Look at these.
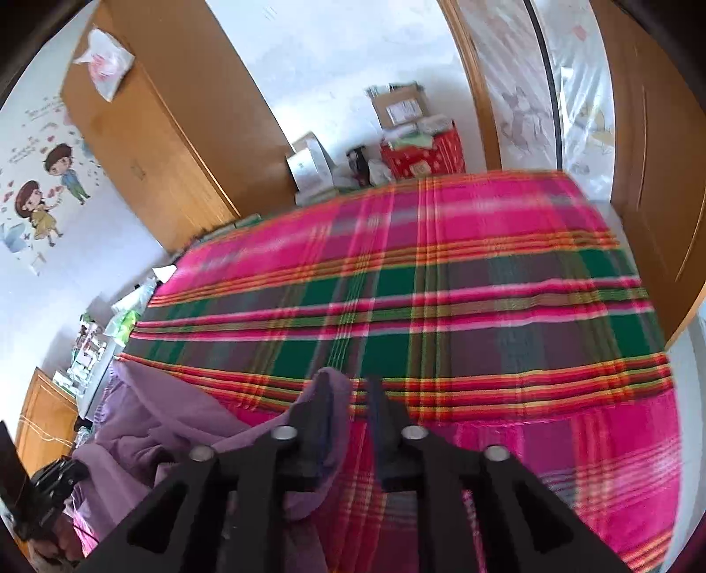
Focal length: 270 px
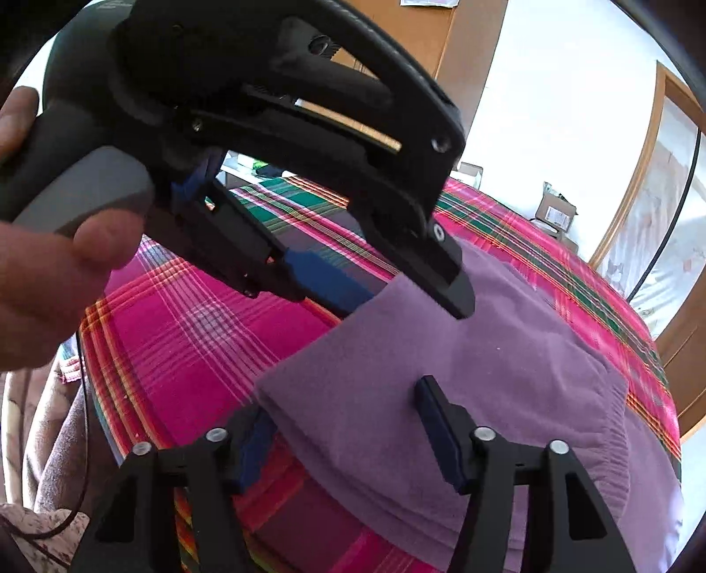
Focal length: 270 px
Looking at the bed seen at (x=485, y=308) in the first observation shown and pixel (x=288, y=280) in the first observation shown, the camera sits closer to the bed seen at (x=485, y=308) in the first observation shown.
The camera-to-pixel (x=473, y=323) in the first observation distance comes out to eighteen centimetres.
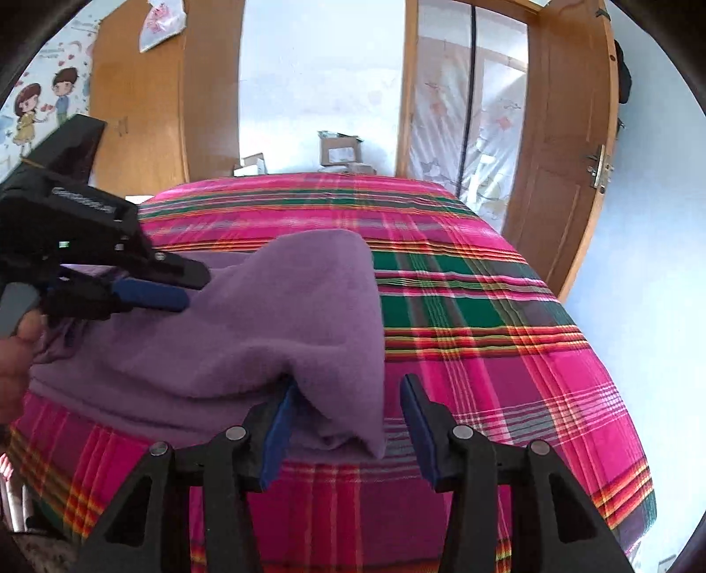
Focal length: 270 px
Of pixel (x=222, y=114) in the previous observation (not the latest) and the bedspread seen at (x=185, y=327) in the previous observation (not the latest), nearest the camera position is pixel (x=222, y=114) in the previous observation (not the latest).
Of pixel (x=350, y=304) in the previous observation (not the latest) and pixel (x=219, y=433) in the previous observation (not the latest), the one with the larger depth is pixel (x=350, y=304) in the previous observation (not the latest).
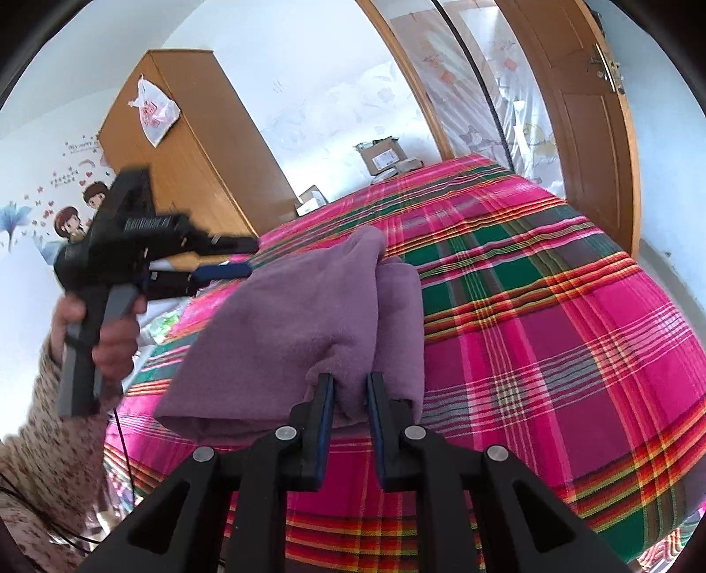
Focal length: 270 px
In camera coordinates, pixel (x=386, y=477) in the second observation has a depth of nine centimetres.
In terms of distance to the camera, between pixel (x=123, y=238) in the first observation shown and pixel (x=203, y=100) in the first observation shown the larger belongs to pixel (x=123, y=238) in the first observation shown.
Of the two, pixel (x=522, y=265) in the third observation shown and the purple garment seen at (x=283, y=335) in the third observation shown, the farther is pixel (x=522, y=265) in the third observation shown.
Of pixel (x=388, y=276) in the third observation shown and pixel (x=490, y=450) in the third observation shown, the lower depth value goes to pixel (x=490, y=450) in the third observation shown.
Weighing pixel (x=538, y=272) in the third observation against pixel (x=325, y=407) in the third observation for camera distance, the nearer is pixel (x=325, y=407) in the third observation.
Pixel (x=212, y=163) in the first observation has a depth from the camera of eighty-six centimetres.
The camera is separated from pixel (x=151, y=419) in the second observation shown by nine centimetres.
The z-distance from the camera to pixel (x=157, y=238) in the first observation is one hundred thirty-two centimetres.
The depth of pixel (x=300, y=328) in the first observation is twenty-five centimetres.
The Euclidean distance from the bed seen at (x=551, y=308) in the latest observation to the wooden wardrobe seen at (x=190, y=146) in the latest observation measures one hundred forty-nine centimetres.
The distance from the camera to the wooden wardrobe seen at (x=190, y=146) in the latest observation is ninety-eight centimetres.
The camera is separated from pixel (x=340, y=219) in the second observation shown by twenty-eight centimetres.
